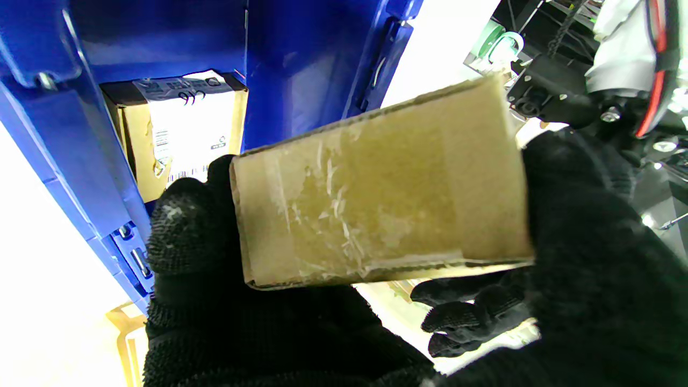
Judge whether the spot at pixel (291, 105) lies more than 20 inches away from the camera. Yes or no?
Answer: no
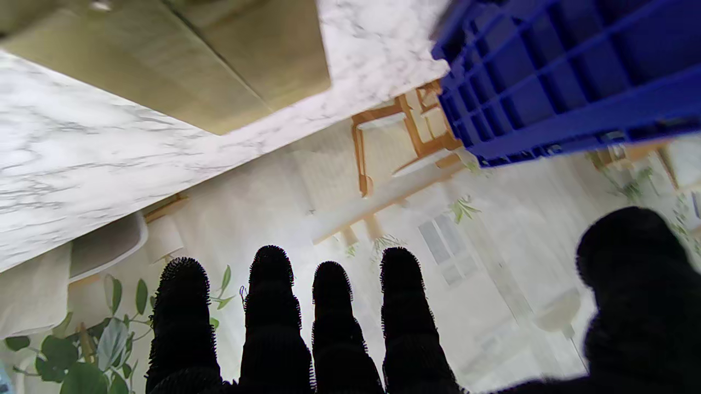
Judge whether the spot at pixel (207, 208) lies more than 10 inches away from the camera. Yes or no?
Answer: yes
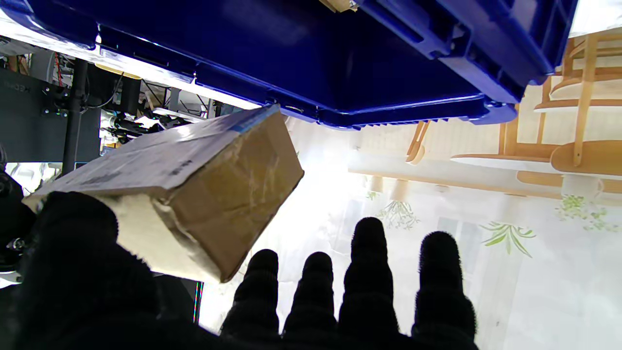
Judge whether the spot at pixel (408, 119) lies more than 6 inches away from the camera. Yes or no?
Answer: yes
